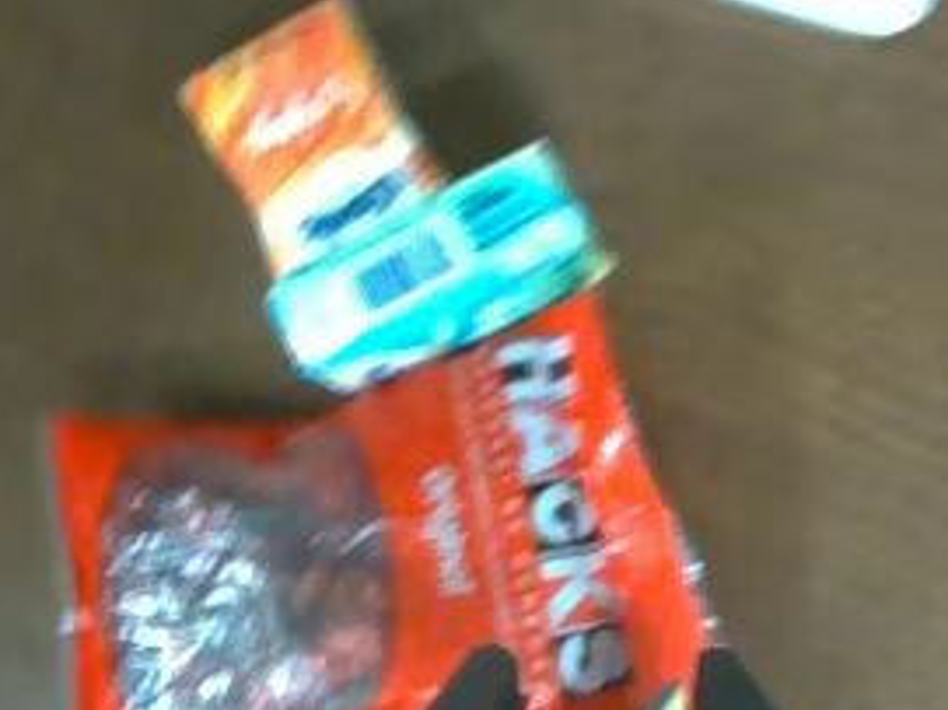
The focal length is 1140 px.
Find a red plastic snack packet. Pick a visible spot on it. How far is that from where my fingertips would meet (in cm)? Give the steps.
Where the fingertips would meet: at (592, 707), depth ~ 9.5 cm
Red plastic snack packet: at (313, 554), depth ~ 27.4 cm
Ahead = object depth - fingertip depth = 27.4 - 9.5 = 17.9 cm
Right of the fingertips ~ -6.8 cm
Down from the fingertips ~ 2.9 cm
Distance = sqrt(ahead**2 + right**2 + down**2) = sqrt(17.9**2 + (-6.8)**2 + 2.9**2) = 19.4 cm
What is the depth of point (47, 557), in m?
0.32
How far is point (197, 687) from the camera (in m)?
0.27
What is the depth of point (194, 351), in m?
0.33
